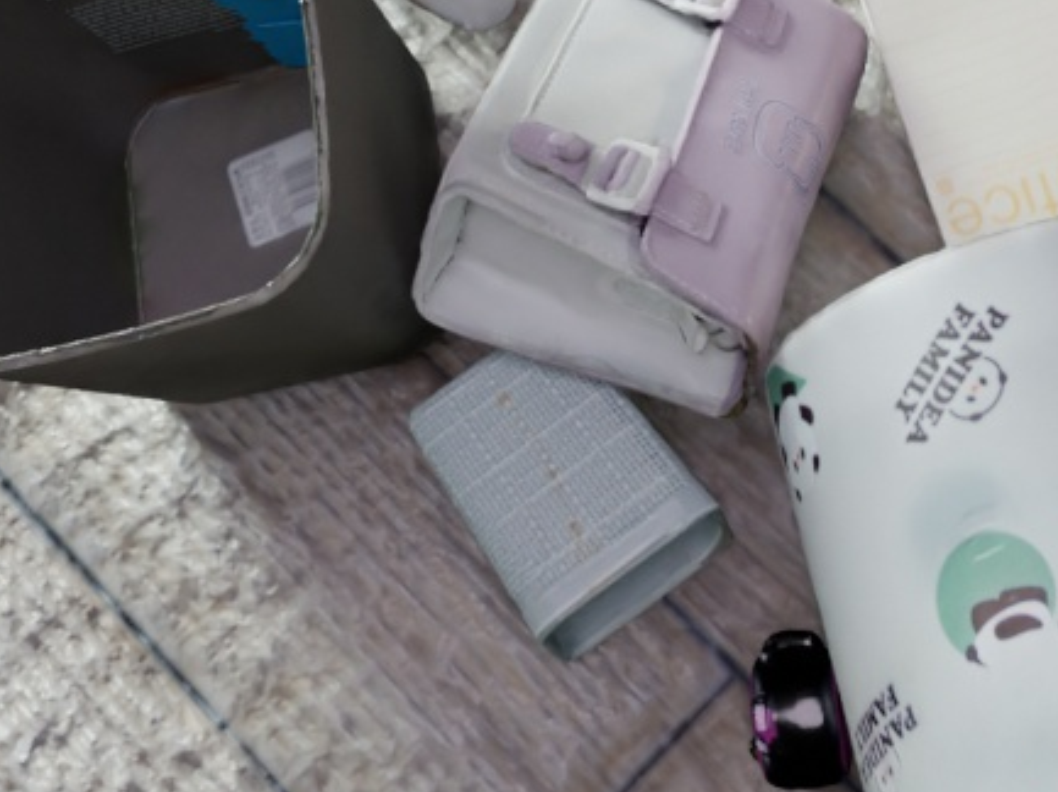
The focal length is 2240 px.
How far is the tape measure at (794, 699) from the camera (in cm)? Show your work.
Edge pixels: (785, 628), (805, 790)
Real size ≈ 6.6 cm
Size in pixels = √((805 − 785)² + (790 − 628)²) = 163 px
Depth = focal length × real size / size in pixels = 2240 × 6.6 / 163 = 90.7 cm
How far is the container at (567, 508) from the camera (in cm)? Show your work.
Edge pixels: (475, 363), (650, 606)
Real size ≈ 12.5 cm
Size in pixels = √((650 − 475)² + (606 − 363)²) = 299 px
Depth = focal length × real size / size in pixels = 2240 × 12.5 / 299 = 93.6 cm
